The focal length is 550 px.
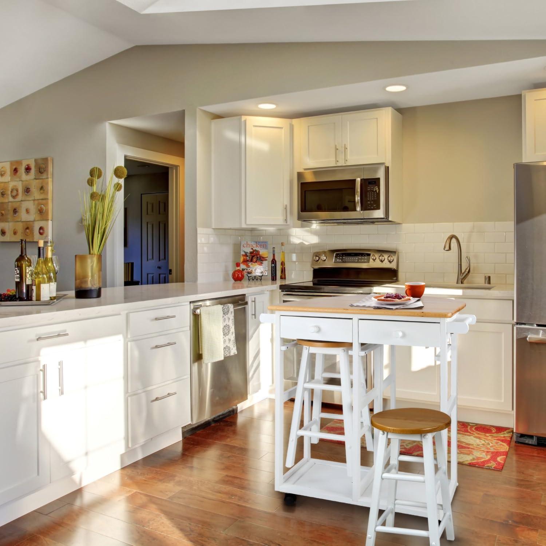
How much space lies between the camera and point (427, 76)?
3500 millimetres

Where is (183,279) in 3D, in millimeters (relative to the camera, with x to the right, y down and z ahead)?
(-928, 62, 5719)

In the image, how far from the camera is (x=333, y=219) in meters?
4.21

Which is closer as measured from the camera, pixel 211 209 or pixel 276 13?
pixel 276 13

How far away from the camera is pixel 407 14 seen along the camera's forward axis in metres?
3.00

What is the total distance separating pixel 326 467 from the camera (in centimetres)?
267

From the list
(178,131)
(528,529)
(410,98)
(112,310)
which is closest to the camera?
(528,529)

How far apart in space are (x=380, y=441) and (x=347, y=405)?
39 cm

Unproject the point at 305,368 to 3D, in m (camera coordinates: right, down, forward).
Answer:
(0.15, 0.44, 2.54)

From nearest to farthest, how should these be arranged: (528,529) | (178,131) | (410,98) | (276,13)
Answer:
(528,529) → (276,13) → (410,98) → (178,131)

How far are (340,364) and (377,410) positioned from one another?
470 millimetres

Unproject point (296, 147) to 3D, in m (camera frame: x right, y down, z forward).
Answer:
(0.18, -0.99, 4.36)

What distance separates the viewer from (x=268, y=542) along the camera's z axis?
6.92 ft

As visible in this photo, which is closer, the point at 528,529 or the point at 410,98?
the point at 528,529

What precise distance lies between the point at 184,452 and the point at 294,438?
881 millimetres

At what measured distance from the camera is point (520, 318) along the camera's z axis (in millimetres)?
3209

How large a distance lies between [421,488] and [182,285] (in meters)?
2.25

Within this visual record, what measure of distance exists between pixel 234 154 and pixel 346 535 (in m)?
2.95

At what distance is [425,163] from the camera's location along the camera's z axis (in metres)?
4.27

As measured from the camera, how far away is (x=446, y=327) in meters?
2.19

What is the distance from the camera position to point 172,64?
432cm

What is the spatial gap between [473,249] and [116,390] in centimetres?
275
